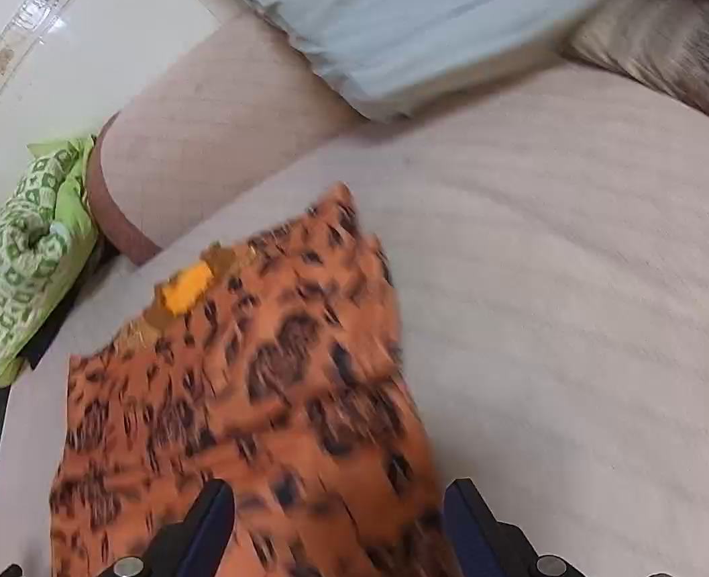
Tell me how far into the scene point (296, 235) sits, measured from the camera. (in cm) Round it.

39 centimetres

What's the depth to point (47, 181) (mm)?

624 millimetres

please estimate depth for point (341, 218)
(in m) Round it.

0.36 metres

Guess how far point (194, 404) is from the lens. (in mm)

327 millimetres

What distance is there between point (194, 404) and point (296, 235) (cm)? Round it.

18 centimetres

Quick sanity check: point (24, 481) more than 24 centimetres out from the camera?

yes

